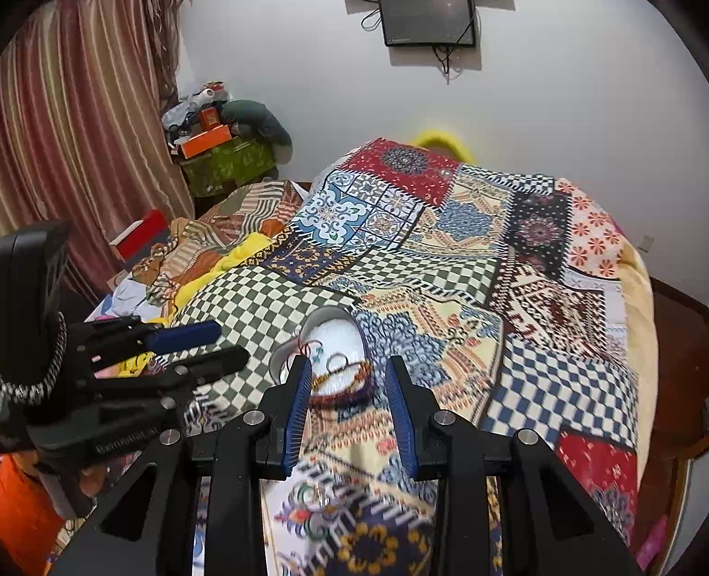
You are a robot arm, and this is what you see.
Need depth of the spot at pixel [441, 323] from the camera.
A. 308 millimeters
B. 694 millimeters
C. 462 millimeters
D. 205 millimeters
A. 308 millimeters
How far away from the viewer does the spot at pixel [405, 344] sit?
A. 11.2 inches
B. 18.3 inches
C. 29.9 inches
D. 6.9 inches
A. 11.2 inches
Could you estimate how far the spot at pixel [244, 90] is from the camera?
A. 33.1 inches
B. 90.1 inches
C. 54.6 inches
C. 54.6 inches
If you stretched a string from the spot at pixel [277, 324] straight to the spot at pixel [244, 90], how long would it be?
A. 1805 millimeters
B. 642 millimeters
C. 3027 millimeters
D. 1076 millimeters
A. 1805 millimeters
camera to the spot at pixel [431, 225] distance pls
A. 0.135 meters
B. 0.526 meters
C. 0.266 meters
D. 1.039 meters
B. 0.526 meters
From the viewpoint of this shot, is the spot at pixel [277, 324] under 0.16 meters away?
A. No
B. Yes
A. No
